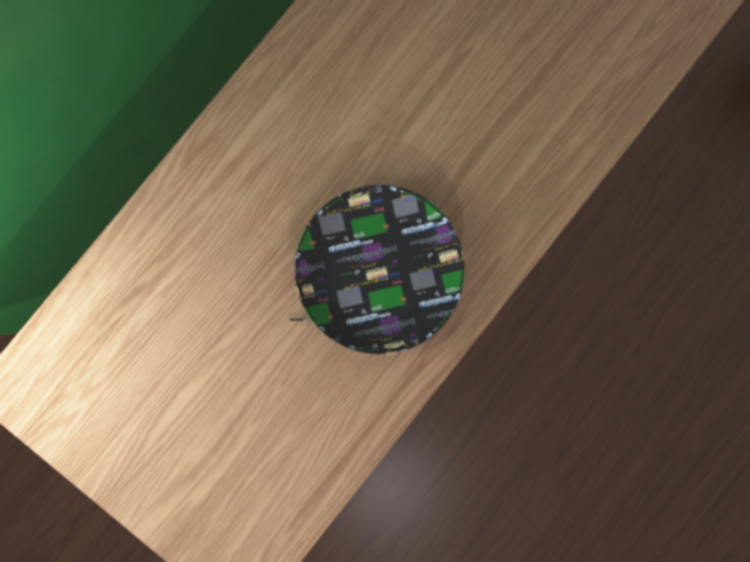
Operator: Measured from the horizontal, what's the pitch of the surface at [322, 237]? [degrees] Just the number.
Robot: 26
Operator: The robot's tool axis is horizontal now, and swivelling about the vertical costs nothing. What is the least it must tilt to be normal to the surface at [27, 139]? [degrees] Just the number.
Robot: 0
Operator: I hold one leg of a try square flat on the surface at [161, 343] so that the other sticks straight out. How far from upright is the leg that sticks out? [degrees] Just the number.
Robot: 0
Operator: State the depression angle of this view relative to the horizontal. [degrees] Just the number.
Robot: 87
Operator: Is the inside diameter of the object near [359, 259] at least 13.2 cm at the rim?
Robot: yes
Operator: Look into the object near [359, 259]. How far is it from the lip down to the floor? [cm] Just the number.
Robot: 2.7
